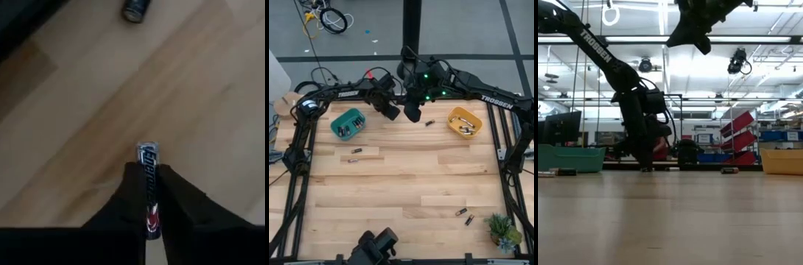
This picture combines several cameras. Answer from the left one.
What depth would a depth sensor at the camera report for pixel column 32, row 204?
The distance from the camera to pixel column 32, row 204 is 8.7 centimeters.
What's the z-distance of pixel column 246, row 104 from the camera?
Judging by eye, pixel column 246, row 104 is 9.7 centimeters from the camera.
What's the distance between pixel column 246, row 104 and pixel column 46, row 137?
The real-world distance between pixel column 246, row 104 and pixel column 46, row 137 is approximately 7.9 centimeters.
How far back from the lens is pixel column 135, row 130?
The distance between the lens and pixel column 135, row 130 is 9.0 centimeters.
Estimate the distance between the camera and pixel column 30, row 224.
The camera is separated from pixel column 30, row 224 by 8.8 centimeters.
